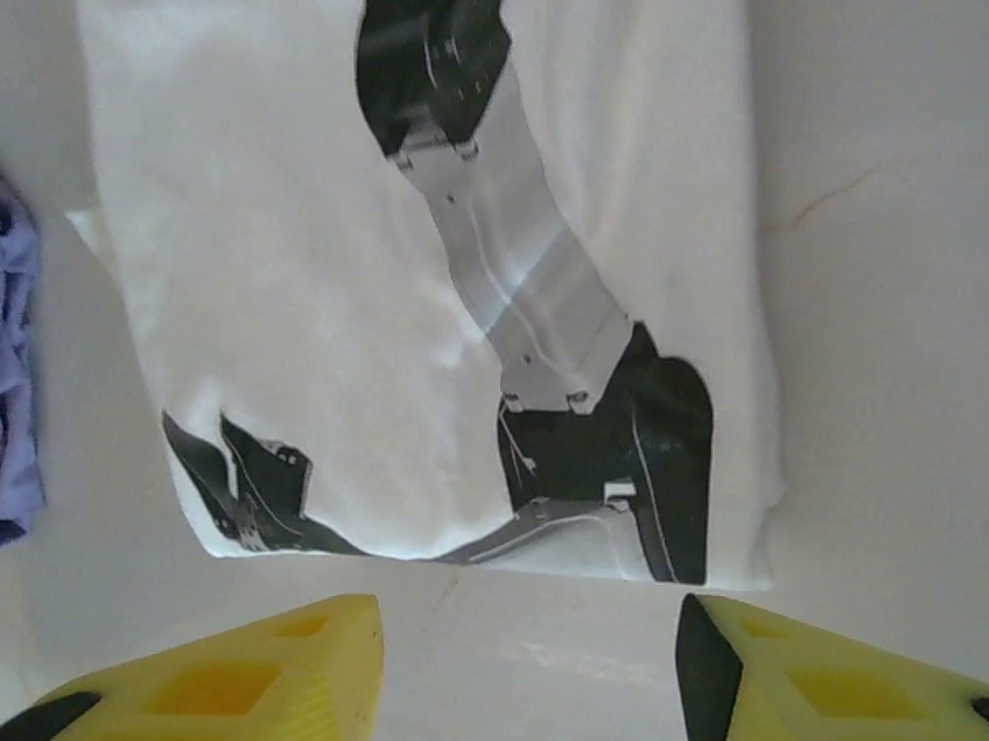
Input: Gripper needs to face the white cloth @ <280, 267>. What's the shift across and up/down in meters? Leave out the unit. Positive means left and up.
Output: 0.090, 0.009
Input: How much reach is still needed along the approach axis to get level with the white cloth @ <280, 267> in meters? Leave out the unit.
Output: 0.158
